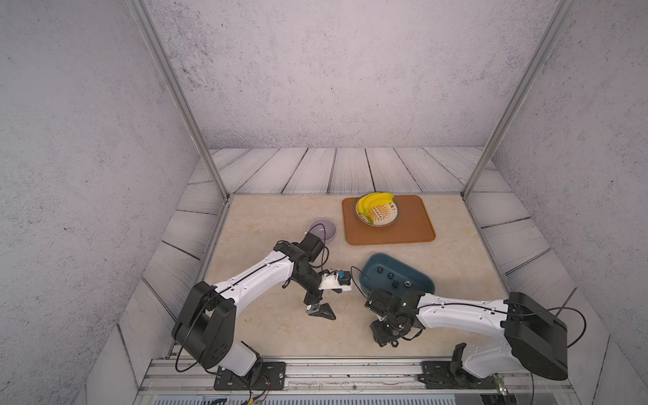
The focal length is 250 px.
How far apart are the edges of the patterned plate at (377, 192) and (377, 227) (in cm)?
15.9
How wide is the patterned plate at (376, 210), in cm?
20.5
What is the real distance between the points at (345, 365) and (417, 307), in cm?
34.8
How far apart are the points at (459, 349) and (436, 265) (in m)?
0.364
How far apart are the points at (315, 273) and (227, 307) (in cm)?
30.9
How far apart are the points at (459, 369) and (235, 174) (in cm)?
110.3
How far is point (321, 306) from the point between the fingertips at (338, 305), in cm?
9.5
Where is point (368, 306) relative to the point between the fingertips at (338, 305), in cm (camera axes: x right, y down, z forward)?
8.0, -2.7, -8.1
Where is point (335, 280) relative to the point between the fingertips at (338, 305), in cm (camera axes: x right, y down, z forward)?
-0.7, -9.7, -8.4
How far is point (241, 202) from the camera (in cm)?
122.5
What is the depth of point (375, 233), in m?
1.078
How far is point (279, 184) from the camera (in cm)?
123.2
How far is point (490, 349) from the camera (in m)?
0.557
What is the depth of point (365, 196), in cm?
114.5
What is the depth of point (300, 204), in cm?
120.7
